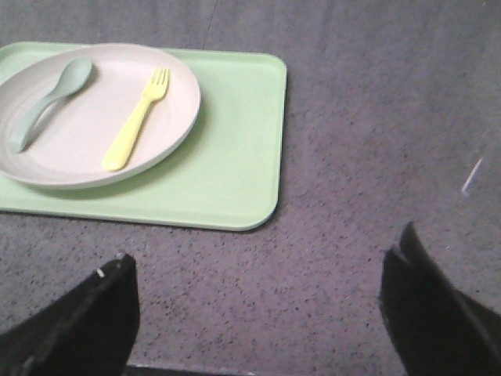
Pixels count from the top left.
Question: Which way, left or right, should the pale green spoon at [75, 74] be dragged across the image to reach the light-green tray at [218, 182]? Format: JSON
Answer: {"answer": "right"}

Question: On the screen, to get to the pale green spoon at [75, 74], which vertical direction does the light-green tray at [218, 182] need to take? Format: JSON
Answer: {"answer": "up"}

